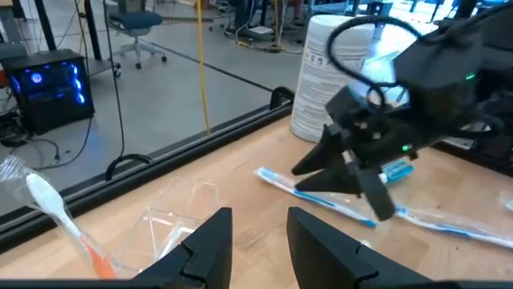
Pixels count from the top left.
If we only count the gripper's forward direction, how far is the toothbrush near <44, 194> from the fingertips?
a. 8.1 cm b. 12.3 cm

a

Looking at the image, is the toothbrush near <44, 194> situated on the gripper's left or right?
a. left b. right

a

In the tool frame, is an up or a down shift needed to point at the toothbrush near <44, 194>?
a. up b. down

b

